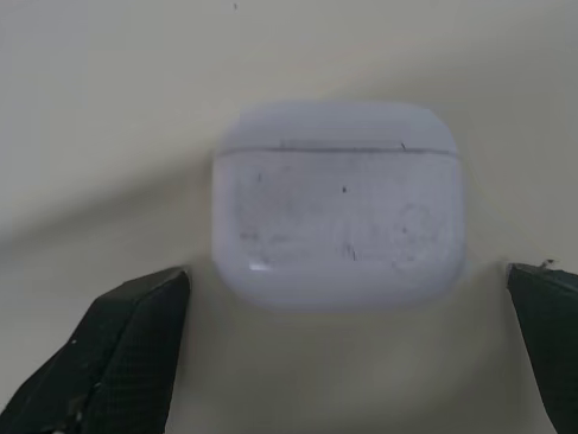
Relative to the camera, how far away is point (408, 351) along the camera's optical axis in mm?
94

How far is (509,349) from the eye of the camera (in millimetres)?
96

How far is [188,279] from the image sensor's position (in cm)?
9.2

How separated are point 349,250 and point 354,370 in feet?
0.091

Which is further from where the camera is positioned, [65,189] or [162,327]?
[65,189]

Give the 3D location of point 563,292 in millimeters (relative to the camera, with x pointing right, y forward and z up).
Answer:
(47, 77, -13)

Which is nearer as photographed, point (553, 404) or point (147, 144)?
point (553, 404)

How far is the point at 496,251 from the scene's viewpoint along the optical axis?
98 mm

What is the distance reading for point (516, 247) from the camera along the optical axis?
0.325ft

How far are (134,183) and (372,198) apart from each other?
52 mm

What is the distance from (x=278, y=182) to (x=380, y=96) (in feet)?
0.107

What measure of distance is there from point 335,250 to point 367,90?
38 millimetres

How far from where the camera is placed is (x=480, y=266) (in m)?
0.097

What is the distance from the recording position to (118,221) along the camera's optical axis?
0.336 ft

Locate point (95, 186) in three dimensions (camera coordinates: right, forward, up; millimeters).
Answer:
(-42, 105, 7)

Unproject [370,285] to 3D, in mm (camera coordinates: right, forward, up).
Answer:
(15, 83, -12)

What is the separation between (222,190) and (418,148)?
0.038 m

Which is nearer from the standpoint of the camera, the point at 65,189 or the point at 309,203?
the point at 309,203

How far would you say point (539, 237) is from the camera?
10.1 cm

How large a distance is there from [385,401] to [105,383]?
0.056 meters

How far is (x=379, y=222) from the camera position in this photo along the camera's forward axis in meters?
0.083
